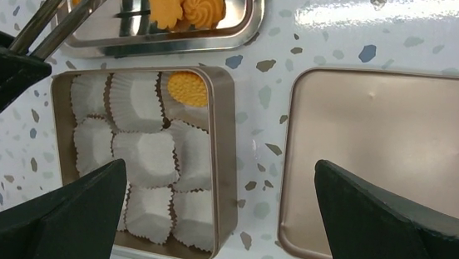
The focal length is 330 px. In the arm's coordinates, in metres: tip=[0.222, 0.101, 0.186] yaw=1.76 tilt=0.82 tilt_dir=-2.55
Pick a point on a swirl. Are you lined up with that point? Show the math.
Swirl: pixel (204, 2)
Spot straight below the gripper: (291, 123)
Offset right in the picture ≈ -0.082 m
Offset up in the picture ≈ 0.112 m
Picture right, in the arm's axes = (cos(yaw), sin(yaw)) = (cos(1.76), sin(1.76)) = (-0.188, 0.982)
Picture up, in the arm's axes = (-sin(yaw), cos(yaw)) = (-0.982, -0.188)
Move = offset right × picture right + offset up × picture up = -0.082 × (-0.188, 0.982) + 0.112 × (-0.982, -0.188) = (-0.095, -0.102) m
Goal = tip + move = (0.222, 0.101) + (-0.095, -0.102) = (0.127, -0.001) m
Length of the move = √((-0.095)² + (-0.102)²) = 0.139 m
Lined up (within 0.02 m)? 0.139 ≥ 0.02, so no
